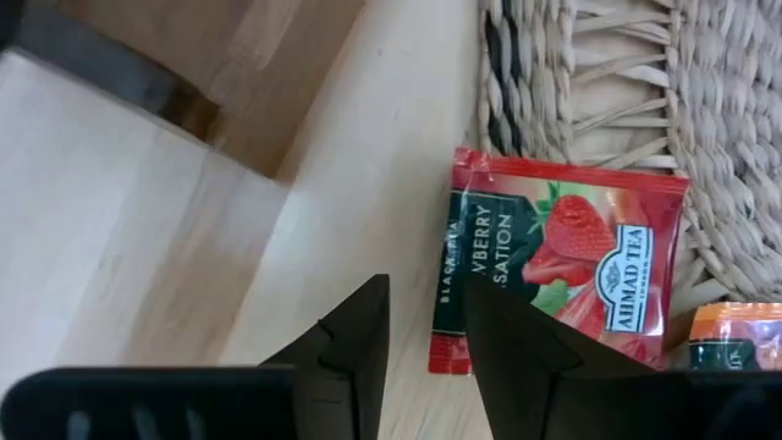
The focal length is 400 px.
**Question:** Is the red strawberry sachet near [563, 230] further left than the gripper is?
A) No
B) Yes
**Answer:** A

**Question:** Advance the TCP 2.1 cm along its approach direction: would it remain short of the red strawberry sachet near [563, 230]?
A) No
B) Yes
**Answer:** A

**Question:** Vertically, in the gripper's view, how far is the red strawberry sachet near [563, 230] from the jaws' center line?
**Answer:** Up 1.4 cm.

